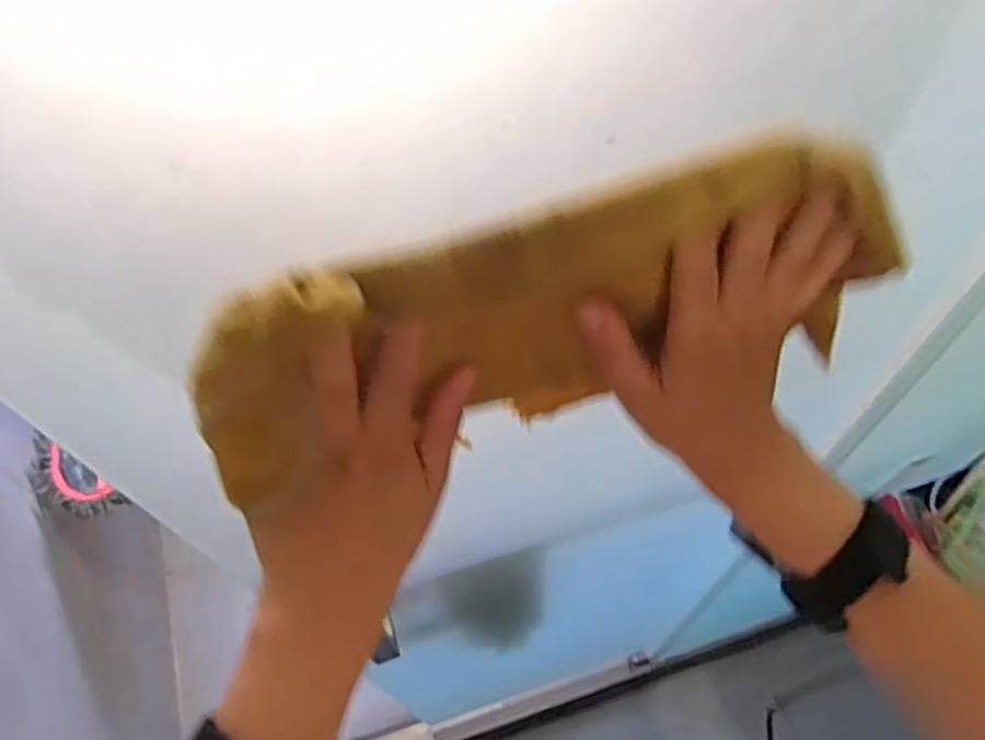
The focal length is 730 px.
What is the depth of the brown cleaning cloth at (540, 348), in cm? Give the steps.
Edge pixels: (197, 408), (898, 225)
Real span ≈ 28.8 cm
Span in pixels = √((898 - 197)² + (408 - 225)²) = 724 px
Distance from the camera = focal length · real span / span in pixels = 730 · 28.8 / 724 = 29.0 cm
